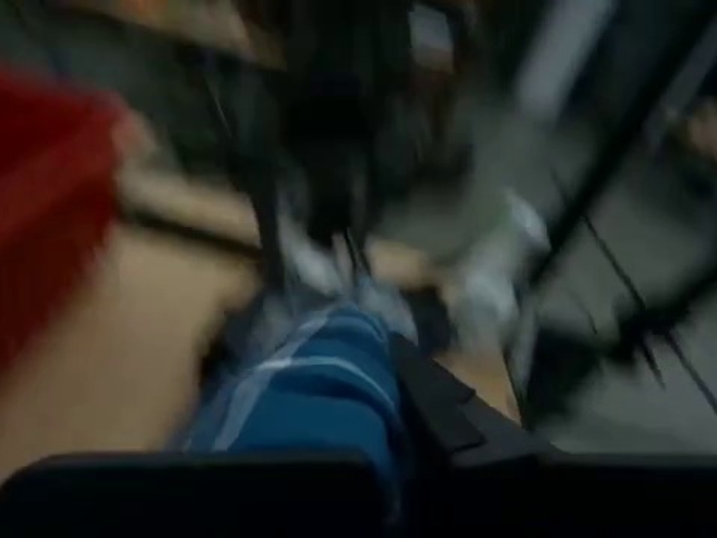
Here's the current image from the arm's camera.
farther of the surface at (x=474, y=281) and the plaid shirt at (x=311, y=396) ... The surface at (x=474, y=281)
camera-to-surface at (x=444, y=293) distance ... 0.799 meters
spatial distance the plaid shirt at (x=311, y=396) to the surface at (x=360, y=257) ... 0.223 meters
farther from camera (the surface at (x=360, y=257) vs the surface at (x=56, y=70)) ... The surface at (x=56, y=70)
